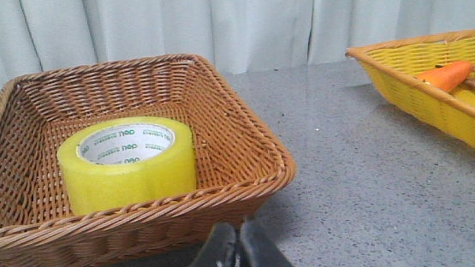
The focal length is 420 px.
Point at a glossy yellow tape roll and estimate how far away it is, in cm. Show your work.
Pixel: (127, 172)
Edges: (62, 174), (192, 147)
Apparent span = √((192 − 62)² + (174 − 147)²) = 133 px
Physical span ≈ 10.3 cm
Distance from the camera = focal length × physical span / apparent span = 420 × 10.3 / 133 = 32.5 cm
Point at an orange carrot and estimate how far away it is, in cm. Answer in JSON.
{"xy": [448, 76], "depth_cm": 52.9}
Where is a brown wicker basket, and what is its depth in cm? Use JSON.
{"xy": [21, 229], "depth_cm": 25.1}
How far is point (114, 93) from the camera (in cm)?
54.6
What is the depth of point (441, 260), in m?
0.311
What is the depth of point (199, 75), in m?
0.524
